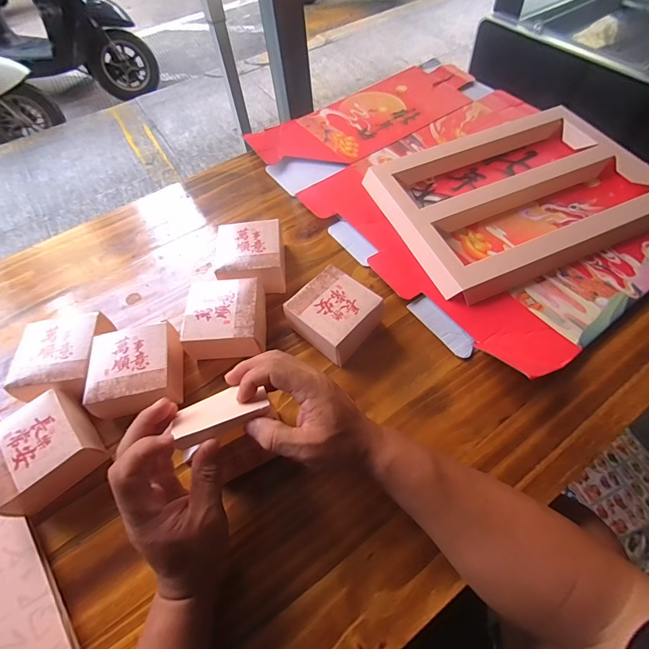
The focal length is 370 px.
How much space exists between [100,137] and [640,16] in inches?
107.83

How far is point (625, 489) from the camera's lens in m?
1.030

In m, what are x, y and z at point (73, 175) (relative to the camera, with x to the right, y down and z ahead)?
(-1.360, -0.815, 2.018)

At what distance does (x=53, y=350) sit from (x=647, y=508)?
1.401 m

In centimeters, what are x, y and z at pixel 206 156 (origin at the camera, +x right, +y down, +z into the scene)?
(-64.5, -92.9, 202.0)

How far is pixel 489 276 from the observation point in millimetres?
482

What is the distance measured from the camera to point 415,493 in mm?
312

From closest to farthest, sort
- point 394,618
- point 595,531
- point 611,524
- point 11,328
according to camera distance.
point 394,618 < point 595,531 < point 11,328 < point 611,524

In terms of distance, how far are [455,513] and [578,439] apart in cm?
19.1

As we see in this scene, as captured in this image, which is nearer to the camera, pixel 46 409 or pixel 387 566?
pixel 387 566

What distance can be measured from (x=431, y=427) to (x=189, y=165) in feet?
6.706

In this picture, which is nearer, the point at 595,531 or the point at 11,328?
the point at 595,531

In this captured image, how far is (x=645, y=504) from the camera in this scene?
3.306ft

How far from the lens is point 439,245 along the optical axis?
0.502 metres

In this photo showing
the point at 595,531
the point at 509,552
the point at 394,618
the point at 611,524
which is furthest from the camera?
the point at 611,524

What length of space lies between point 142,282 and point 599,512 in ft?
4.156

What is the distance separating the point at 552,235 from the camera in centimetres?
52.7

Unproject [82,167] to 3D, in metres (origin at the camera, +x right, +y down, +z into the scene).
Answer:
(-1.329, -0.868, 2.044)

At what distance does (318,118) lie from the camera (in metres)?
0.710

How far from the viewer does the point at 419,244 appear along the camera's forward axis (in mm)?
515

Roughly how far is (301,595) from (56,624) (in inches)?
8.53

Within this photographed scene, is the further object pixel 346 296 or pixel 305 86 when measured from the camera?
pixel 305 86

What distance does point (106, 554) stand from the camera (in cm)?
38.0
